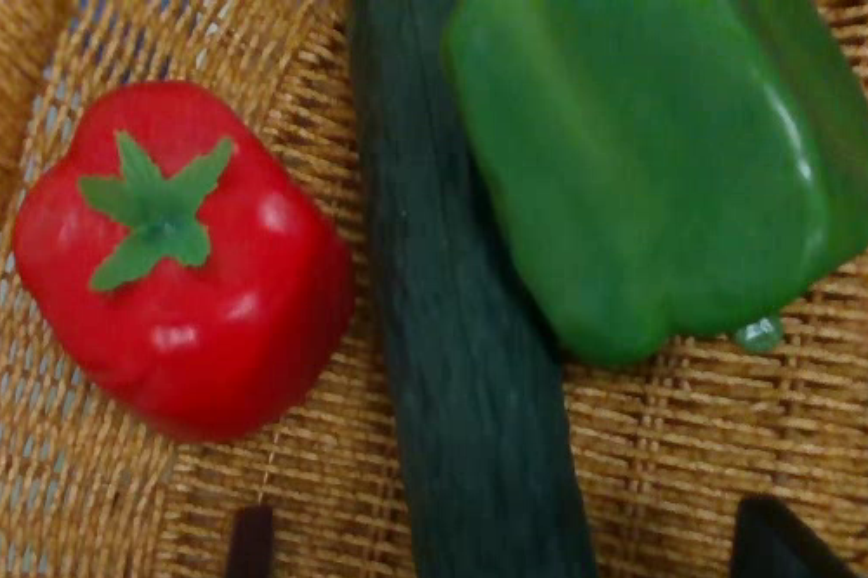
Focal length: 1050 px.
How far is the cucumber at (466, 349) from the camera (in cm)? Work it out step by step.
Real size ≈ 3.3 cm
Endpoints: (388, 364), (548, 334)
Apparent size = √((548 - 388)² + (364 - 334)²) = 163 px
Distance = focal length × real size / apparent size = 1050 × 3.3 / 163 = 21.3 cm
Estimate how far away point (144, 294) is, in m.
0.219
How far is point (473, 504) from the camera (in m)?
0.203
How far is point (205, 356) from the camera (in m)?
0.220
